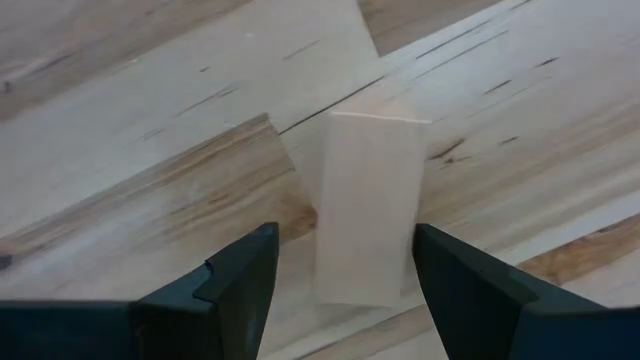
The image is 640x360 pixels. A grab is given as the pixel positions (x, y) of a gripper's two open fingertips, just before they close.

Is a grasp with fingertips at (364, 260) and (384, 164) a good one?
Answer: No

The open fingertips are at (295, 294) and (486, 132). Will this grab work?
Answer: No

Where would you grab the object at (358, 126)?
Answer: [[337, 317], [395, 89]]

